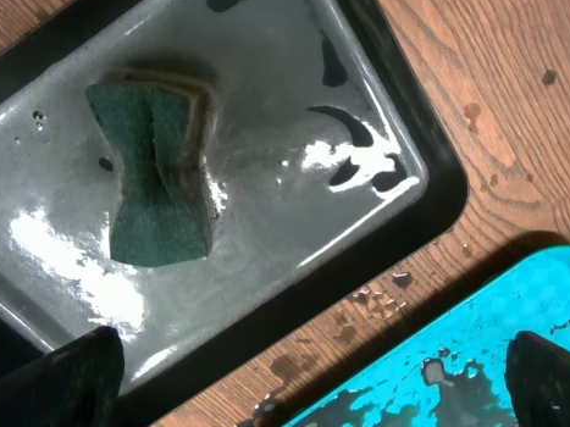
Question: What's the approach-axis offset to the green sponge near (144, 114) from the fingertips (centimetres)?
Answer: about 10.8 cm

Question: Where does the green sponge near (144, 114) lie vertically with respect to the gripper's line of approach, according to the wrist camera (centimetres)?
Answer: 3.2 cm up

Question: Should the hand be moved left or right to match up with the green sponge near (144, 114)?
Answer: left

